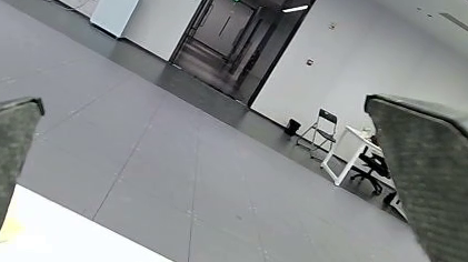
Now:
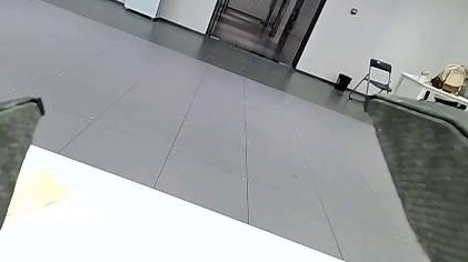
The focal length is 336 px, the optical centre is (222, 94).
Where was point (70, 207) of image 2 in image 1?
[21, 247]
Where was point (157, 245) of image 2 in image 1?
out of view
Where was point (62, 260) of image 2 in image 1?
out of view
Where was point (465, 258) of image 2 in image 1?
on the gripper
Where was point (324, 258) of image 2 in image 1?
out of view
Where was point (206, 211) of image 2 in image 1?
[164, 260]
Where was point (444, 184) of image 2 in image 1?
on the gripper
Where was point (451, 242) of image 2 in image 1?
on the gripper
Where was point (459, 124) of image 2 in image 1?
on the gripper
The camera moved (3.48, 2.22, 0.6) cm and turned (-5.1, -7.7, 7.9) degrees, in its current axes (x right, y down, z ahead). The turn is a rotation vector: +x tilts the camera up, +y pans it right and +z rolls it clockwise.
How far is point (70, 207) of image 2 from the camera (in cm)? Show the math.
Same point in image 1: (21, 247)
Lens distortion: small
Without the rotation = (21, 247) rotated by (5.1, 7.7, -7.9) degrees = (102, 225)
Disparity in x = 102 - 70 = 32 px
Pixels from centre = 102 - 222 = -120 px
Depth = (focal length * move right - pixels from centre * move ahead) / disparity = (336 * 3.48 - (-120) * 0.6) / 32 = (1169.28 - (-72)) / 32 = 1241.28 / 32 = 38.8 cm
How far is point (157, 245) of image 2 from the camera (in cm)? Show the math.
Same point in image 1: out of view, so can't triangulate
Estimated depth: about 37.2 cm
